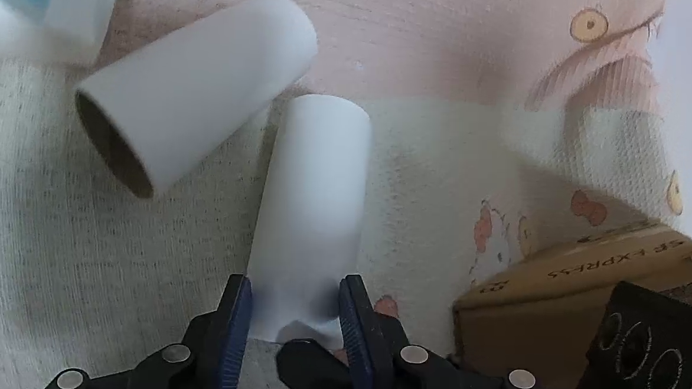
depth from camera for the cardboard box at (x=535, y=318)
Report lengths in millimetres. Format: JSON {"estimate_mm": 198}
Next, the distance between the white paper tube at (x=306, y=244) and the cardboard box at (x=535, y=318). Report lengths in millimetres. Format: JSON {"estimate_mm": 180}
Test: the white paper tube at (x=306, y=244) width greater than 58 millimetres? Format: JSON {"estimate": false}
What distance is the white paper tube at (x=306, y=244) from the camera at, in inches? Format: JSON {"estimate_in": 5.3}
